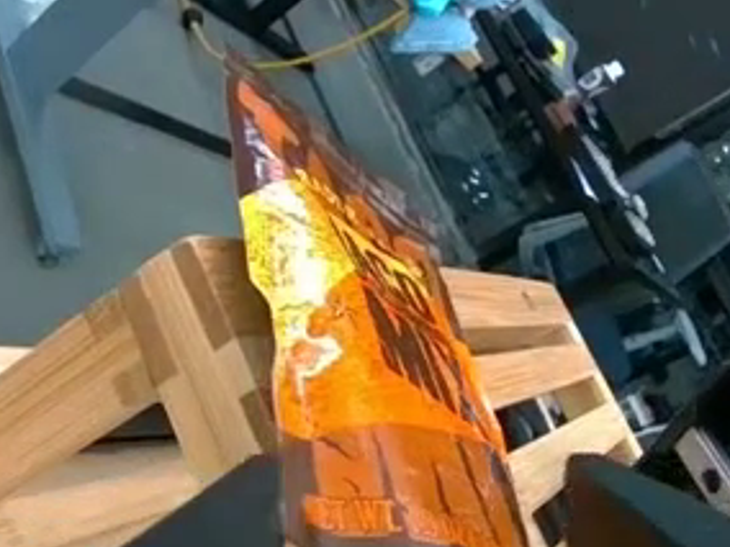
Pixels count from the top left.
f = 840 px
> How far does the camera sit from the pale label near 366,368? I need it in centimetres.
around 14.1 cm
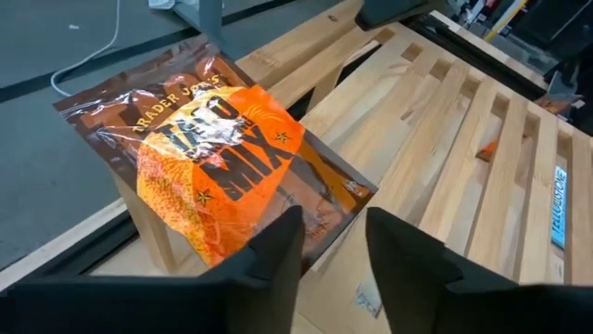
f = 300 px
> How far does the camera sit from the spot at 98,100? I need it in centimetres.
around 13.6 cm
